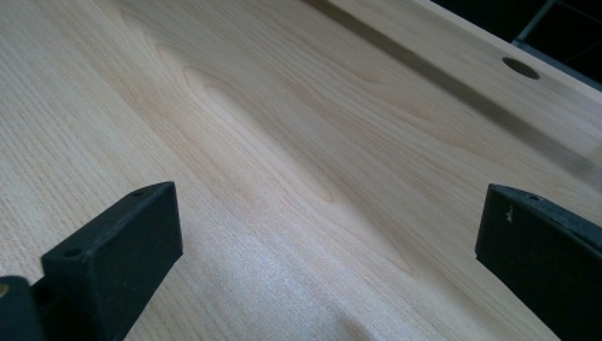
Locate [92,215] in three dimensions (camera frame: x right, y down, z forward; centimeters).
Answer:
(-7.8, 1.7, 11.5)

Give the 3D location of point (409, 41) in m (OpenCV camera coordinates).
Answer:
(0.120, -0.141, 0.337)

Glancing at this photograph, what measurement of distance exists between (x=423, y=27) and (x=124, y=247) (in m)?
0.421

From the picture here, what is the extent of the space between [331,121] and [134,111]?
11.2 cm

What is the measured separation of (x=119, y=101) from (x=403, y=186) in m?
0.158

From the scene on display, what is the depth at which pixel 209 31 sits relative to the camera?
0.231 meters

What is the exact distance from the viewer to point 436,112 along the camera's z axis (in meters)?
0.244

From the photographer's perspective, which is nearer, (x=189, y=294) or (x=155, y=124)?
(x=189, y=294)

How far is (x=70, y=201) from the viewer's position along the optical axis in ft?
0.381

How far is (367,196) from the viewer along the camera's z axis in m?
0.161

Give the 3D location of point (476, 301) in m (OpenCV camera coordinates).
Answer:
(0.078, 0.058, 0.136)

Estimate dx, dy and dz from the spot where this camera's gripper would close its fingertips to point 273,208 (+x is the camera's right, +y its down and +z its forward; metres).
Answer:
(-0.021, 0.011, 0.027)

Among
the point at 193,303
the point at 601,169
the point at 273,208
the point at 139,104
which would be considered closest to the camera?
the point at 193,303

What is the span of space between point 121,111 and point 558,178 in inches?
11.55

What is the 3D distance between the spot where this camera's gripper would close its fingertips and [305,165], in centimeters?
5.3

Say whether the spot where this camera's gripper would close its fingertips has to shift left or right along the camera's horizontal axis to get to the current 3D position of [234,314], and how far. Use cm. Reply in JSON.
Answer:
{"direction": "left", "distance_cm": 3.1}

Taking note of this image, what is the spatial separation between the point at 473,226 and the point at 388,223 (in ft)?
0.175

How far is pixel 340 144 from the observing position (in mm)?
184

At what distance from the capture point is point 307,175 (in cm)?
15.9

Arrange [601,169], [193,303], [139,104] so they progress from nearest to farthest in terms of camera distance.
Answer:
1. [193,303]
2. [139,104]
3. [601,169]

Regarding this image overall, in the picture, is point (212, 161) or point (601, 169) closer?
point (212, 161)

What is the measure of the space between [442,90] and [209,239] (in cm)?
24.5

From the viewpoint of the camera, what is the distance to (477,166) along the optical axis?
0.683 feet

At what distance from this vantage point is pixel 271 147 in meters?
0.166

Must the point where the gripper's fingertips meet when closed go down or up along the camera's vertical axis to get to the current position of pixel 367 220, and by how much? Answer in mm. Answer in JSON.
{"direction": "down", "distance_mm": 18}

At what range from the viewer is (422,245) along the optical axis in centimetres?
14.9

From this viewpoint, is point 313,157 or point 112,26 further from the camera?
point 112,26
